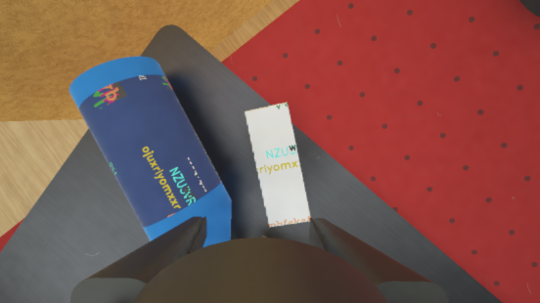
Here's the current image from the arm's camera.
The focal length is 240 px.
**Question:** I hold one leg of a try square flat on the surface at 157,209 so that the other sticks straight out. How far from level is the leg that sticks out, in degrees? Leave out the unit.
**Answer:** 89

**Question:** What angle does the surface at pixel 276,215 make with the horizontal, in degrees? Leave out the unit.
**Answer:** 0

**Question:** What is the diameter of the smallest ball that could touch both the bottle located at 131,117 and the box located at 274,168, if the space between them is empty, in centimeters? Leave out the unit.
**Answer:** 2.7

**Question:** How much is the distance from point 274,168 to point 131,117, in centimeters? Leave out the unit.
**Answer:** 11.5

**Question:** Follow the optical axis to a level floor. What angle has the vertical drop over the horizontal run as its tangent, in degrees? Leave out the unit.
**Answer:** 80

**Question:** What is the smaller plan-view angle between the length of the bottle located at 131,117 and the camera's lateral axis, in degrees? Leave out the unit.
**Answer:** 63

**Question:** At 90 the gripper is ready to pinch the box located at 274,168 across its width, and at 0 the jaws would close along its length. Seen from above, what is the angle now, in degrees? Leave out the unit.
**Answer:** 77

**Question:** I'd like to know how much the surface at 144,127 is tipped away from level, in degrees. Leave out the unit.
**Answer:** 30

